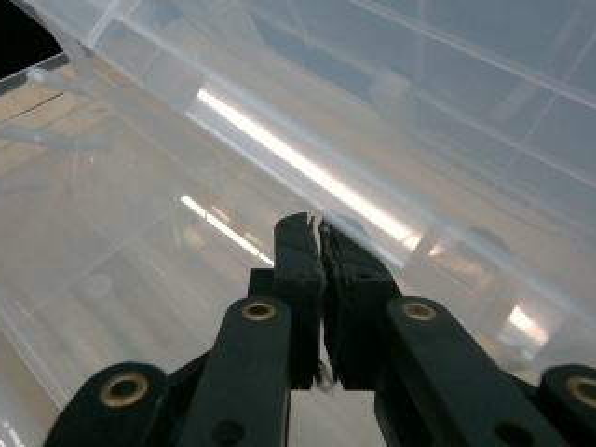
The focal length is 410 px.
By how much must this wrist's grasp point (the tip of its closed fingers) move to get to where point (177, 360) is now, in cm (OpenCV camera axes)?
(-9.8, 10.1, 20.0)

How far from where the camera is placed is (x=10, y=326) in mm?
314

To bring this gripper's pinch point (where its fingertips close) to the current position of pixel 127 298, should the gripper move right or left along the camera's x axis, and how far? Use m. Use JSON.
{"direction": "left", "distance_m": 0.149}

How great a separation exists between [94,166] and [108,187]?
0.117ft

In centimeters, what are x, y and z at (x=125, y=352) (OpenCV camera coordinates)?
(-13.6, 10.2, 31.3)

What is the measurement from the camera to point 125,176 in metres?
0.416

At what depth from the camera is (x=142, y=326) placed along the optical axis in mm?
327

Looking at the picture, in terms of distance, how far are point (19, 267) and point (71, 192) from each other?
0.089 m

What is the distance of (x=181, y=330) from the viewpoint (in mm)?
328

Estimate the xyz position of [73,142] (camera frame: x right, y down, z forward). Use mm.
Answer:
(-251, -91, 439)

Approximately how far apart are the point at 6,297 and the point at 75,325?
0.068m

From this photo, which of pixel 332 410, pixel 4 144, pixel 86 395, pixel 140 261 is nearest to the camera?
pixel 86 395

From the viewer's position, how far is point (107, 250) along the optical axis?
0.364 m

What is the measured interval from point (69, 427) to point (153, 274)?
12.67 inches

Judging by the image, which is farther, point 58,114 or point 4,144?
point 58,114

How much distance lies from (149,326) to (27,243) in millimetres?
150

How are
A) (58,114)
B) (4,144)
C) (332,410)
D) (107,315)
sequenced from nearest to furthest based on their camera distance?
(332,410), (107,315), (4,144), (58,114)

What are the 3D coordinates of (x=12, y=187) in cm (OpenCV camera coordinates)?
(-29.2, -3.7, 39.7)

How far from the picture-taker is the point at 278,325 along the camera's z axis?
6.7 centimetres

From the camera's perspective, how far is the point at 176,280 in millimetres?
353

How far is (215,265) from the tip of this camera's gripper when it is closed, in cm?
26.6

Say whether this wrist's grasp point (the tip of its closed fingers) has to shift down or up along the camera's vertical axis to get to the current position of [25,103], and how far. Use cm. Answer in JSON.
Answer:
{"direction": "up", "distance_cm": 15.3}

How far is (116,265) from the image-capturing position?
0.357 metres

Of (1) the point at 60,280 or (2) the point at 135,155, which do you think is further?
(2) the point at 135,155

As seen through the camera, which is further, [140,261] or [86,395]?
[140,261]

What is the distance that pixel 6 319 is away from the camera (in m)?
0.317

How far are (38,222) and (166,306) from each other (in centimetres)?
15.9
